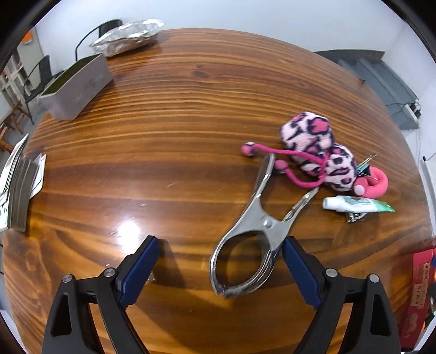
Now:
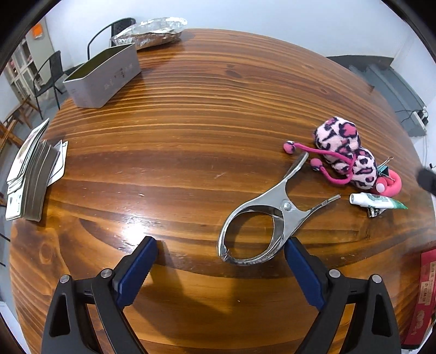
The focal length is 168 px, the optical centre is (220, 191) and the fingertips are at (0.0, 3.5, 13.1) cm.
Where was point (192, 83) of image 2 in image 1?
[160, 88]
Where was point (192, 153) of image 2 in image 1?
[150, 163]
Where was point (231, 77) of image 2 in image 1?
[197, 78]
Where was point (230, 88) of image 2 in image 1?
[195, 90]
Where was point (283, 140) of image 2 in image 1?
[243, 142]
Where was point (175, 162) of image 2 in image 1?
[135, 173]
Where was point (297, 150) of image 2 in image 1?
[258, 152]
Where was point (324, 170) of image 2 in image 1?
[290, 172]
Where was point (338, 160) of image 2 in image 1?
[307, 161]
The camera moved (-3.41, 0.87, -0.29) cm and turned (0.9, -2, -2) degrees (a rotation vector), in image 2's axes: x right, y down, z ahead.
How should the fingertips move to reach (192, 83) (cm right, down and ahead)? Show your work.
Match in image 1: (160, 88)
Lens distortion: too large to triangulate
Depth: about 19.3 cm
Right of the camera: about -3.8 cm
Down from the camera: about -14.8 cm
Offset = (right, down, depth) - fingertips = (-3.8, -14.8, 19.3) - (0.0, 3.5, 13.1) = (-3.8, -18.3, 6.2) cm
If I closed now, would that point be between the fingertips? no
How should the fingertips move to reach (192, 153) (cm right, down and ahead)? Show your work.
Match in image 1: (150, 163)
Lens distortion: too large to triangulate
Depth: about 14.9 cm
Right of the camera: about -2.6 cm
Down from the camera: about -3.5 cm
Offset = (right, down, depth) - fingertips = (-2.6, -3.5, 14.9) - (0.0, 3.5, 13.1) = (-2.6, -7.0, 1.8) cm
If I closed now, would that point be between the fingertips? no
